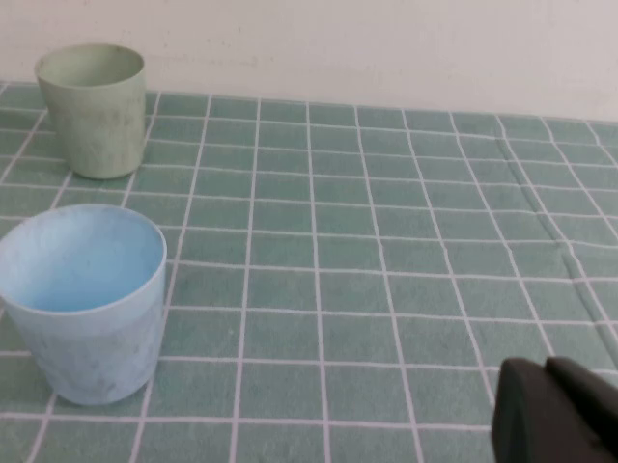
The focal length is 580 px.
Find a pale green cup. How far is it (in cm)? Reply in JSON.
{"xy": [110, 101], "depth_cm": 42.4}
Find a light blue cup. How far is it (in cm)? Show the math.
Location: (82, 267)
Edges: (83, 204), (83, 404)
Span in pixels = 404 - 204 = 200 px
Actual span ≈ 10.5 cm
Distance from the camera = focal length × actual span / span in pixels = 580 × 10.5 / 200 = 30.4 cm
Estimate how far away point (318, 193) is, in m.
0.49
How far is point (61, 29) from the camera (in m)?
0.56
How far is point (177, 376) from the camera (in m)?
0.34
